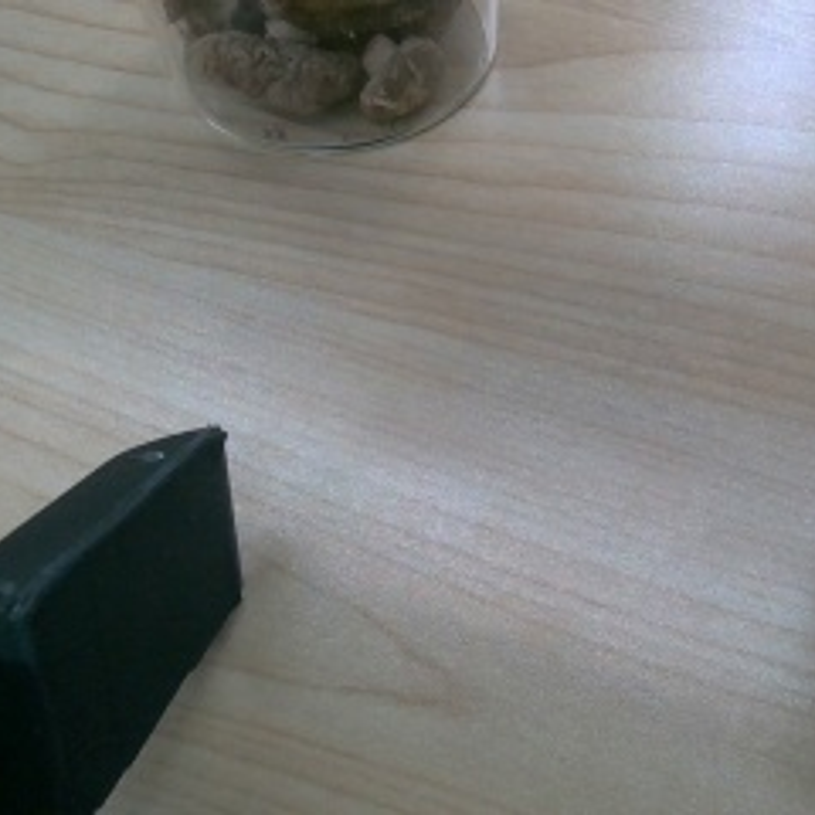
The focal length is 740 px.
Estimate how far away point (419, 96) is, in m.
0.132
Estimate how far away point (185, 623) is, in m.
0.073
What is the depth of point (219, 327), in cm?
11.6
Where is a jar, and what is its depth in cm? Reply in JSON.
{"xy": [317, 76], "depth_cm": 12.3}
